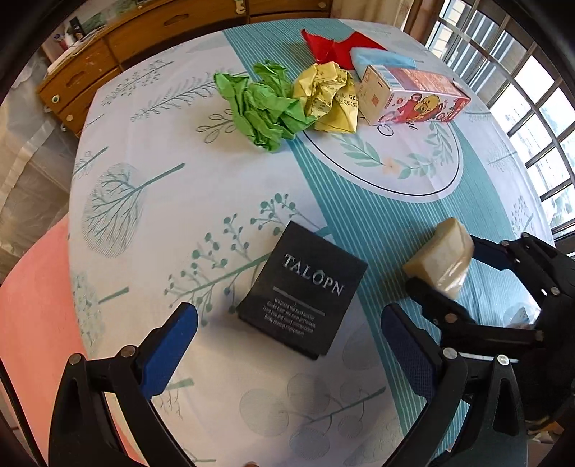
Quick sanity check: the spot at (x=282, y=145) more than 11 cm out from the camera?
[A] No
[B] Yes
B
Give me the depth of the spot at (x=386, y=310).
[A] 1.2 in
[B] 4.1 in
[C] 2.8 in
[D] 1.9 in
B
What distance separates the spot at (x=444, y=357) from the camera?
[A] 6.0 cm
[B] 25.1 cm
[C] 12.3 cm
A
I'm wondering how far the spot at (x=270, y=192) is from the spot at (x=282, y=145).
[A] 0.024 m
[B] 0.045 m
B
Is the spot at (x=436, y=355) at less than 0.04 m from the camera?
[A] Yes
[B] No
B
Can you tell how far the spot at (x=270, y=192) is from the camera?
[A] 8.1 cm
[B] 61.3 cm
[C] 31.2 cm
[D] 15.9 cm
D
